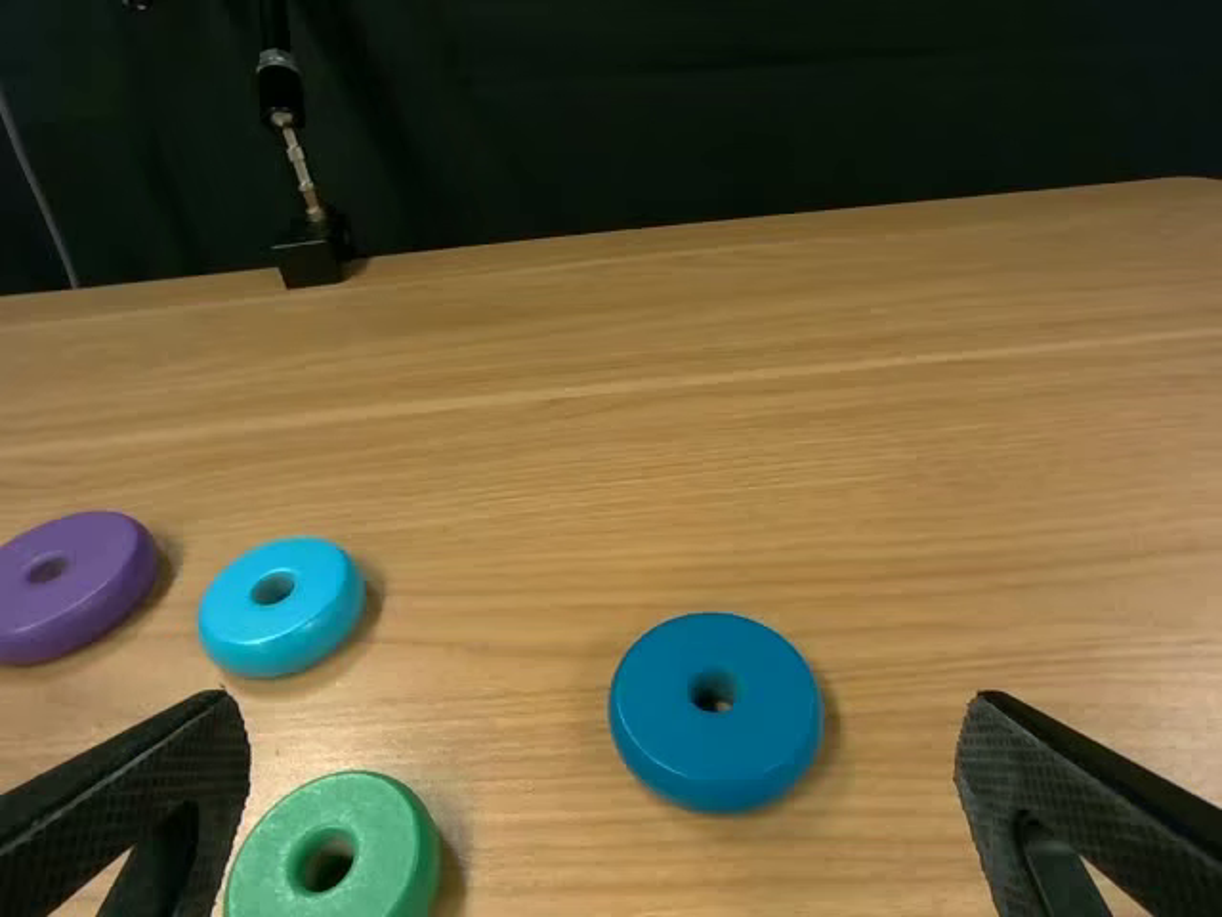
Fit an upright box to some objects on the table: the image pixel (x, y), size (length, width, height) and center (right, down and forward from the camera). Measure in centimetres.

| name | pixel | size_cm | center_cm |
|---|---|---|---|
| dark blue ring | [709, 711] | [6.3, 6.3, 2.1] | [3.3, 8.3, 23.9] |

